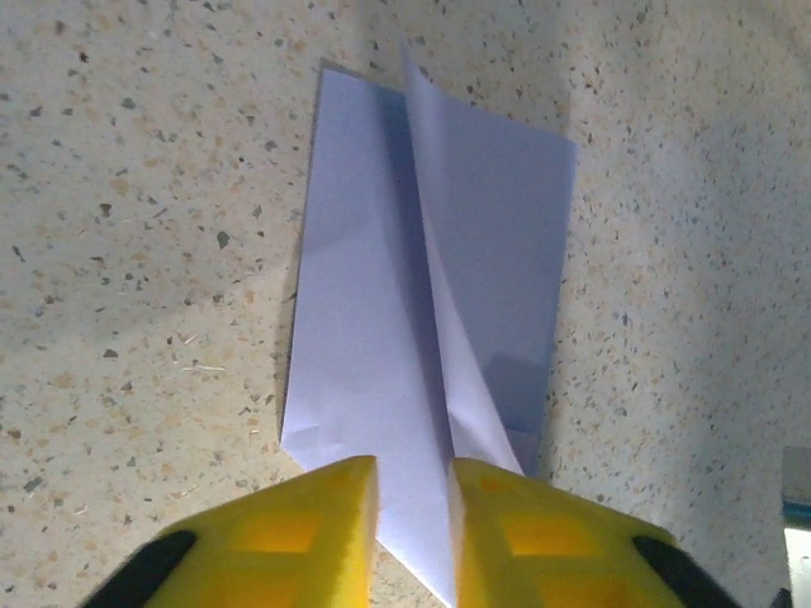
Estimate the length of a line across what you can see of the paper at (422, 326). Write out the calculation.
Real span ≈ 15.0 cm
Endpoints: (393, 554), (451, 99)
Span in the image = √((451 − 393)² + (554 − 99)²) = 459 px
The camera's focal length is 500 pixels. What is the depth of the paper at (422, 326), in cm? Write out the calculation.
Depth = focal length × real span ÷ span in the image = 500 × 15.0 ÷ 459 = 16.3 cm
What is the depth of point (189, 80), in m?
0.125
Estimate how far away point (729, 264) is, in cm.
22.7
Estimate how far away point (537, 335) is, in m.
0.181
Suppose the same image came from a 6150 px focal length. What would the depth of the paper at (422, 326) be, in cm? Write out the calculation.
Depth = focal length × real span ÷ span in the image = 6150 × 15.0 ÷ 459 = 201.0 cm
